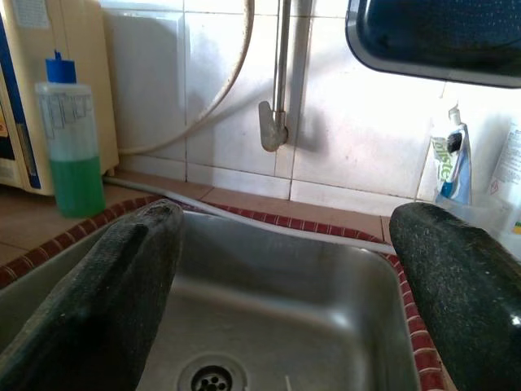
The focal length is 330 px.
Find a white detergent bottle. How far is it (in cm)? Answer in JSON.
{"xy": [66, 101], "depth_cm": 37.9}
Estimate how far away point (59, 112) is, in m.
0.380
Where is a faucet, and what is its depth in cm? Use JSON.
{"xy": [272, 120], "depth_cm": 44.2}
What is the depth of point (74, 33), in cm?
43.9
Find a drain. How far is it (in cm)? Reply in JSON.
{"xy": [212, 378], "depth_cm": 41.3}
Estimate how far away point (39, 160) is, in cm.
42.3
